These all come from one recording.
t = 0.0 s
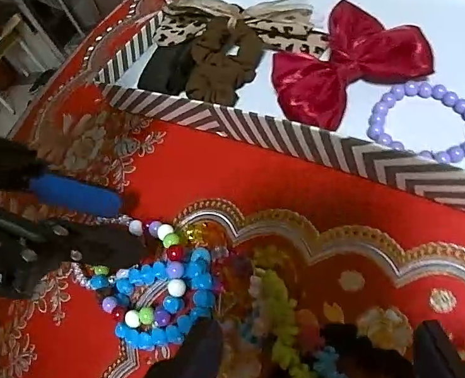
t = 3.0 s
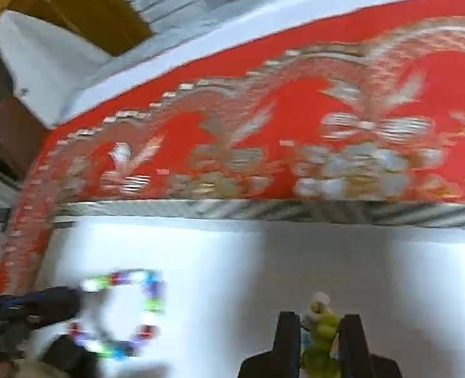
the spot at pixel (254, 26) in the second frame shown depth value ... 36.0 cm
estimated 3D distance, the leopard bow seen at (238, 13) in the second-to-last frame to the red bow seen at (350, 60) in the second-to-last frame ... 10.7 cm
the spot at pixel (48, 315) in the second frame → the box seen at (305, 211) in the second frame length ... 16.5 cm
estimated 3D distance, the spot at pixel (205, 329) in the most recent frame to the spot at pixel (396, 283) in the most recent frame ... 10.9 cm
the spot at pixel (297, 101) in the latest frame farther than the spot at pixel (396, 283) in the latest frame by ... 10.6 cm
